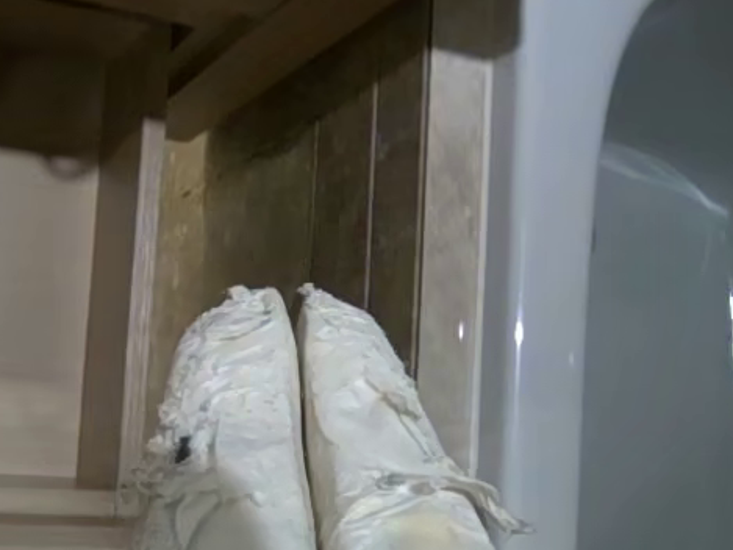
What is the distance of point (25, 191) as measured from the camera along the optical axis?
78.1cm

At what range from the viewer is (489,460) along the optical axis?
61.1 cm

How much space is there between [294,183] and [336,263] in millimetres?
98

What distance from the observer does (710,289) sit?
3.841 ft

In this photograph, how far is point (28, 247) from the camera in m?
0.776

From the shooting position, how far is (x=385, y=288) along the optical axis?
2.193ft

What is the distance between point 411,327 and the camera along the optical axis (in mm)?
629

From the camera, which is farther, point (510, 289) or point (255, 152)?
point (255, 152)

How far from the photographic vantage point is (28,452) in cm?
75.8

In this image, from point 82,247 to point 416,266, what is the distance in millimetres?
306

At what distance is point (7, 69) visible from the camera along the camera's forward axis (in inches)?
30.89

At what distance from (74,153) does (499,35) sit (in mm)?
352

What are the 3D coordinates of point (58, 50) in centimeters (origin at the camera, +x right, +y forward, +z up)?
(-24.7, 79.5, 17.9)

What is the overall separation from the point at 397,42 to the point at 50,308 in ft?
1.099

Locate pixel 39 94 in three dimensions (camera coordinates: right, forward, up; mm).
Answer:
(-263, 796, 146)

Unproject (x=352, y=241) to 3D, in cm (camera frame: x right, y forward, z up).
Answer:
(-1.3, 71.5, 2.3)

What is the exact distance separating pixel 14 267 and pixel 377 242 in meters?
0.294

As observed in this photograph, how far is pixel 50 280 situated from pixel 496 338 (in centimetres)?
36.5

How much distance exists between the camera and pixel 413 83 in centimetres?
66.8
